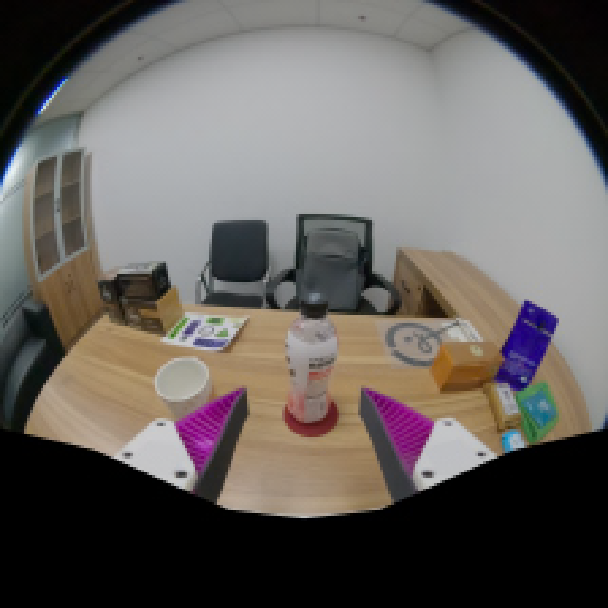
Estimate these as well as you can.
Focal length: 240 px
[request] What's the distance from my viewpoint to the surface at (270, 234)?
1: 1.63 m 2: 0.37 m 3: 1.00 m 4: 0.61 m
[reply] 1
[request] I'm checking: the surface at (177, 302) further than 0.2 m from the camera?
1: No 2: Yes
[reply] 2
[request] How much further away from here is the surface at (299, 156) than the surface at (462, 365)?
1: 0.53 m 2: 1.01 m
[reply] 2
[request] What's the range from the camera to the surface at (489, 335)?
1: 0.53 m 2: 0.35 m
[reply] 1
[request] What's the range from the camera to the surface at (270, 451)?
1: 0.30 m 2: 0.16 m 3: 0.05 m 4: 0.09 m
[reply] 1
